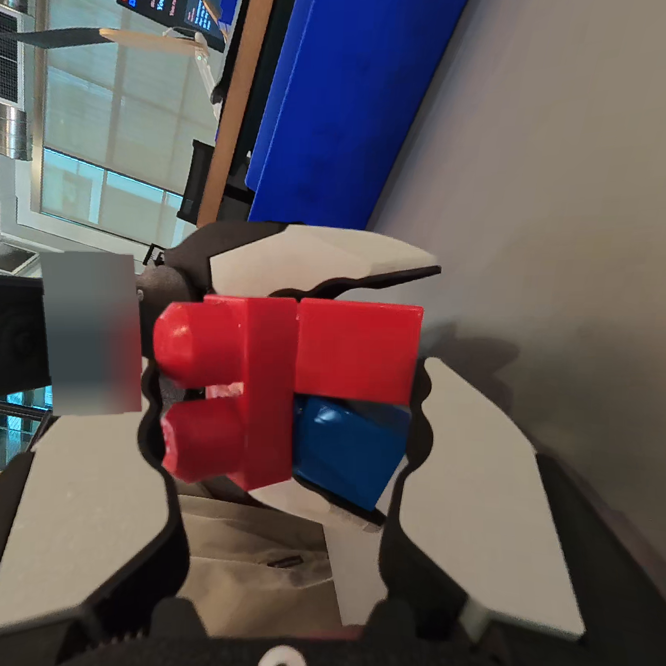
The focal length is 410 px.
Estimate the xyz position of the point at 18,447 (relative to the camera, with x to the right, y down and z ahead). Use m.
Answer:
(-3.369, 1.242, 3.950)

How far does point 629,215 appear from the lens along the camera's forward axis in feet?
0.523

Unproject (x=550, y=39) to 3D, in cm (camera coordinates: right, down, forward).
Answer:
(10.1, -13.7, 23.4)

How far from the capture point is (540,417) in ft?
0.529

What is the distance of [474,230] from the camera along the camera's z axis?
0.239m

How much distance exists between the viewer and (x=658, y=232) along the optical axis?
0.486 ft

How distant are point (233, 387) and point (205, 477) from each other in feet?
0.101

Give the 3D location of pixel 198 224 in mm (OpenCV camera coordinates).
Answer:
(-249, -188, 763)

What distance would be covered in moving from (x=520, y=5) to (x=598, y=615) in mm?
309

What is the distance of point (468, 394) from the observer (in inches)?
4.27

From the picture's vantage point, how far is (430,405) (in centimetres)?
10.3

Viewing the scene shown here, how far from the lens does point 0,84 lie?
3.542 m

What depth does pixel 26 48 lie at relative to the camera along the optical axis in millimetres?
3547

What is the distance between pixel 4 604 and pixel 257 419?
0.264 ft

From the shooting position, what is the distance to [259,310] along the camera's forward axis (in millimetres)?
123

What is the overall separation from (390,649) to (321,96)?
0.353m
